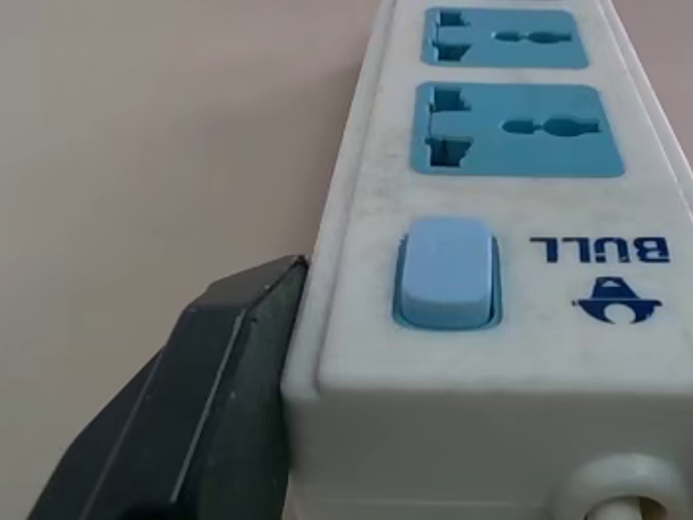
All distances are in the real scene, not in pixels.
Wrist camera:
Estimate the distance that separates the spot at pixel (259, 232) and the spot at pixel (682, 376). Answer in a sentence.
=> The spot at pixel (682, 376) lies at a distance from the spot at pixel (259, 232) of about 94mm.
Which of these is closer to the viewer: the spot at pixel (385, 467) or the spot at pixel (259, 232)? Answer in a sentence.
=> The spot at pixel (385, 467) and the spot at pixel (259, 232) differ in depth, and the closer of them is the spot at pixel (385, 467).
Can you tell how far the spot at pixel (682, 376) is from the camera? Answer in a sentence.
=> From the viewpoint of this photo, the spot at pixel (682, 376) is 80mm away.
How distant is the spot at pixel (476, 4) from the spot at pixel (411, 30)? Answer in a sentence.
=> The vector from the spot at pixel (411, 30) to the spot at pixel (476, 4) has a length of 22mm.
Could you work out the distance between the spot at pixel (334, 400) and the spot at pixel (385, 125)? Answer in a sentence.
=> The distance from the spot at pixel (334, 400) to the spot at pixel (385, 125) is 58mm.
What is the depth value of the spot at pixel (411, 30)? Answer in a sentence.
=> The camera depth at the spot at pixel (411, 30) is 160mm.
